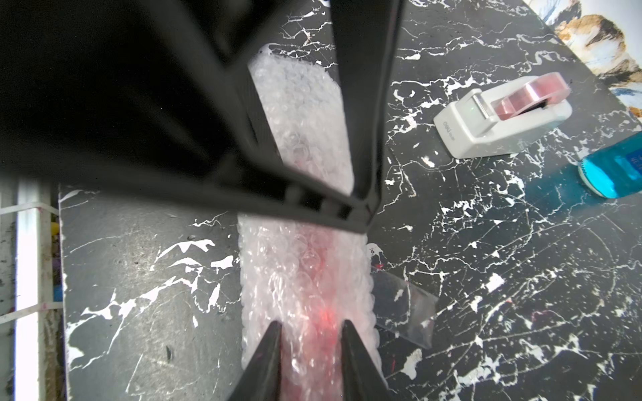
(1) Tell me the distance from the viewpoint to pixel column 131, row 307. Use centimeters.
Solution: About 13.1 cm.
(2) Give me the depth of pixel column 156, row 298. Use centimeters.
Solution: Depth: 13.5 cm.
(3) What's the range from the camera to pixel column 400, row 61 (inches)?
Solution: 10.4 in or so.
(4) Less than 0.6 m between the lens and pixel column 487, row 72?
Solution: Yes
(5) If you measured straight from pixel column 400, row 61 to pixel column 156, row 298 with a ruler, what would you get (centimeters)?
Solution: I get 31.5 cm.
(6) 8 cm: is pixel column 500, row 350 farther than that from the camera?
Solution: Yes
